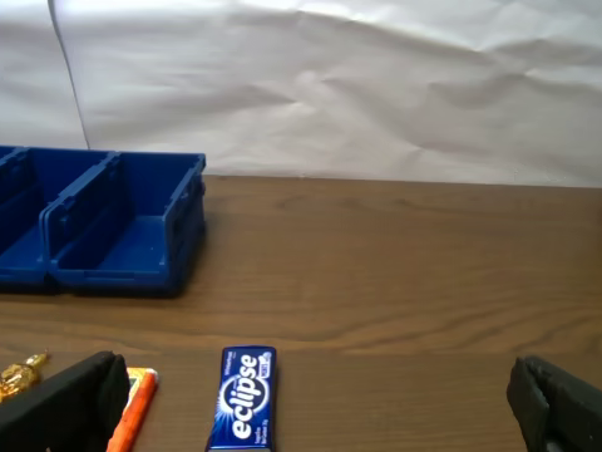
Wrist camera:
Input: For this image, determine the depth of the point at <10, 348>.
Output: 0.321 meters
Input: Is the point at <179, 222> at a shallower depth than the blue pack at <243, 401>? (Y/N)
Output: N
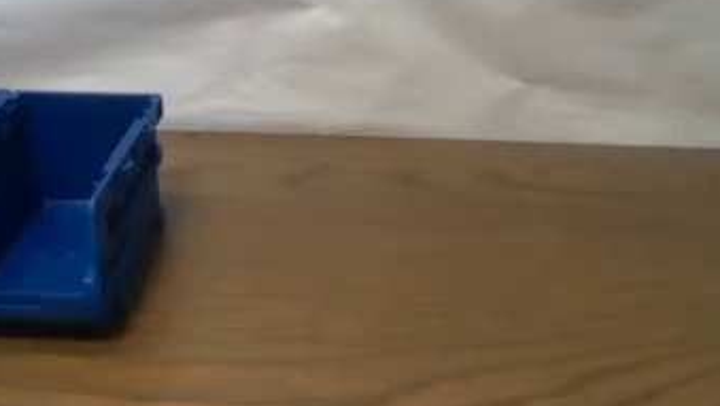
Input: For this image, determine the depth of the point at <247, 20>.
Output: 0.563 meters
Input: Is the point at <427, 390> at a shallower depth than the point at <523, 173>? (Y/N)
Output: Y
